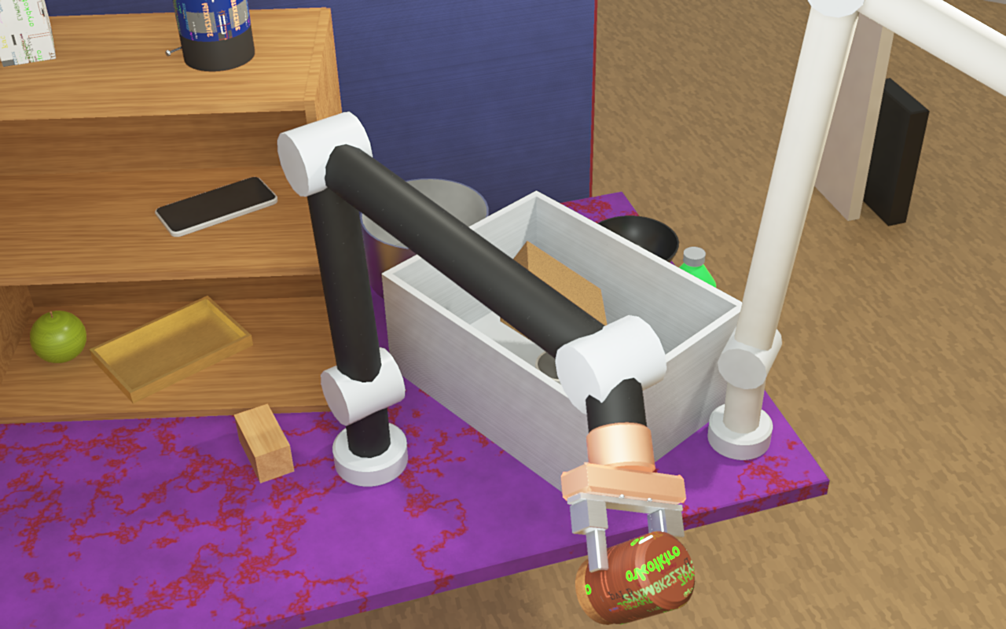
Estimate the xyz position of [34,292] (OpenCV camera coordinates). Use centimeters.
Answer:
(-72.2, -3.5, 194.1)

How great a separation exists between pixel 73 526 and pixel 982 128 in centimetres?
323.3

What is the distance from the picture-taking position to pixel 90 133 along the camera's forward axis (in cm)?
177.5

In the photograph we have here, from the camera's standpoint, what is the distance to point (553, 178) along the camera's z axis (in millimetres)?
2382

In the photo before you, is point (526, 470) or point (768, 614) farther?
point (768, 614)

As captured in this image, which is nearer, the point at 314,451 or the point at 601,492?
the point at 601,492

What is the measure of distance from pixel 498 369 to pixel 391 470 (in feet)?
0.64

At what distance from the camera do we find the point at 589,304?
171.7 centimetres

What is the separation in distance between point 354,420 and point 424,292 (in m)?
0.29

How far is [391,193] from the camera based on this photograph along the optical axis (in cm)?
135.2

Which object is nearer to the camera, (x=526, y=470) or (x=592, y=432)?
(x=592, y=432)

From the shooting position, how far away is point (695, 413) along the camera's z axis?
170.4cm

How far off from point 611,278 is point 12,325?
2.913 ft

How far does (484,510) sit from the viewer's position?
63.74 inches

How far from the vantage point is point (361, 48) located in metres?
2.11

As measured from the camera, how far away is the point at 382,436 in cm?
163.8

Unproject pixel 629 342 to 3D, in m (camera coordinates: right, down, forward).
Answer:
(0.123, 0.027, 1.224)
